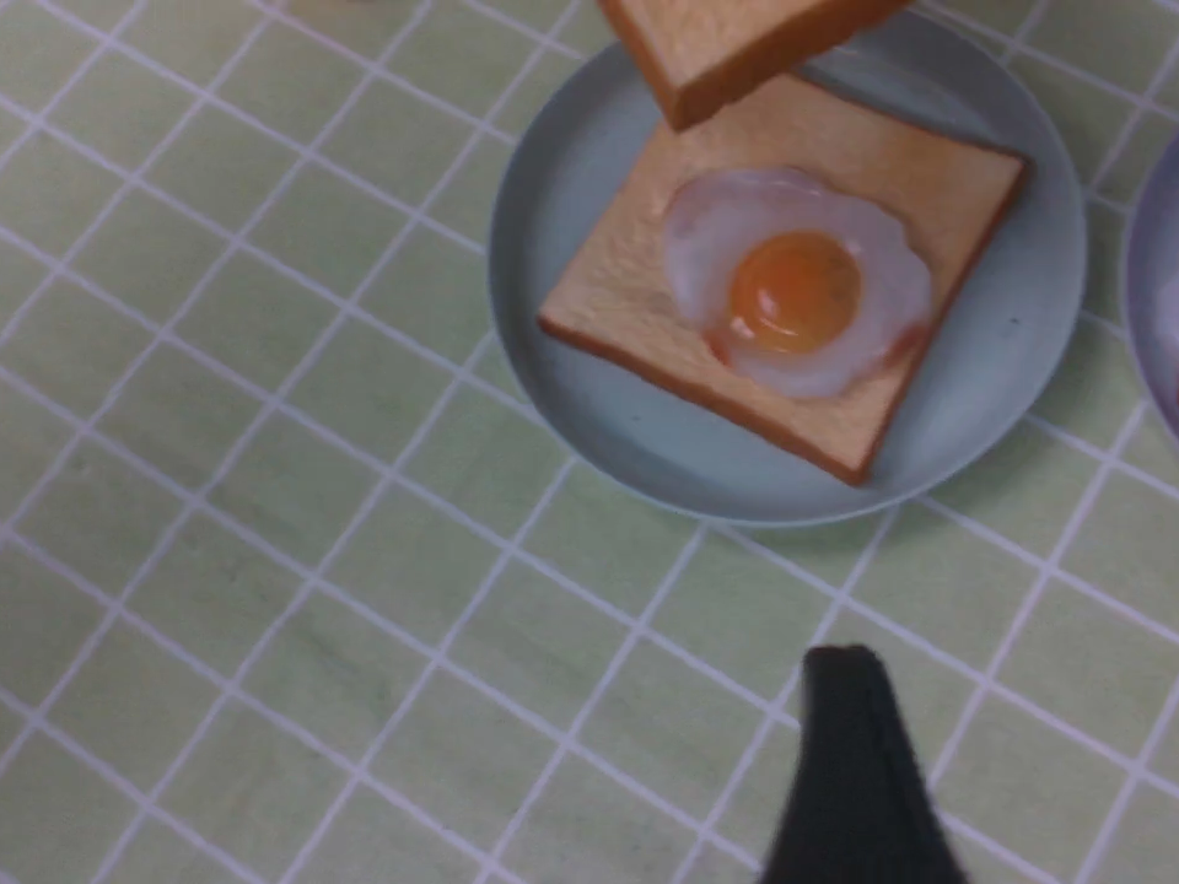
the toast at (941, 182) grip opening	0.11m
the toast at (941, 182) depth	0.35m
